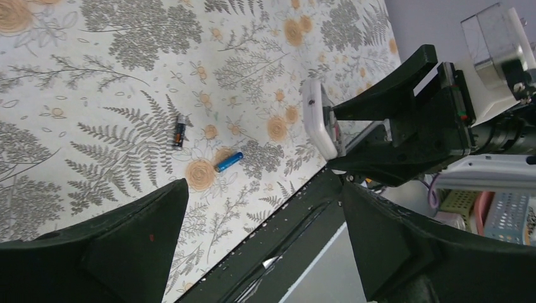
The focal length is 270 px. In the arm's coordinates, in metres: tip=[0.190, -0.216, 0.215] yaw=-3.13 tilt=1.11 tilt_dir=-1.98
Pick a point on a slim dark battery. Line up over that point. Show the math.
Slim dark battery: at (181, 120)
Spot straight below the gripper: (150, 181)
Error right in the image ≈ 0.033 m
Error up in the image ≈ 0.075 m
Image right, in the arm's axes = (cos(yaw), sin(yaw)) = (cos(-3.13), sin(-3.13)) = (-1.000, -0.012)
Image up, in the arm's axes = (-sin(yaw), cos(yaw)) = (0.012, -1.000)
Move = error right × image right + error up × image up = 0.033 × (-1.000, -0.012) + 0.075 × (0.012, -1.000) = (-0.032, -0.075) m
Goal = tip + move = (0.190, -0.216) + (-0.032, -0.075) = (0.158, -0.291) m
Distance to move = √((-0.032)² + (-0.075)²) = 0.082 m
Lined up before moving (within 0.02 m)? 0.082 ≥ 0.02, so no
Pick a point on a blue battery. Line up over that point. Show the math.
Blue battery: at (233, 159)
Spot straight below the gripper: (150, 181)
Error right in the image ≈ 0.103 m
Error up in the image ≈ 0.030 m
Image right, in the arm's axes = (cos(yaw), sin(yaw)) = (cos(-3.13), sin(-3.13)) = (-1.000, -0.012)
Image up, in the arm's axes = (-sin(yaw), cos(yaw)) = (0.012, -1.000)
Move = error right × image right + error up × image up = 0.103 × (-1.000, -0.012) + 0.030 × (0.012, -1.000) = (-0.103, -0.031) m
Goal = tip + move = (0.190, -0.216) + (-0.103, -0.031) = (0.087, -0.247) m
Distance to move = √((-0.103)² + (-0.031)²) = 0.108 m
Lined up before moving (within 0.02 m)? 0.108 ≥ 0.02, so no
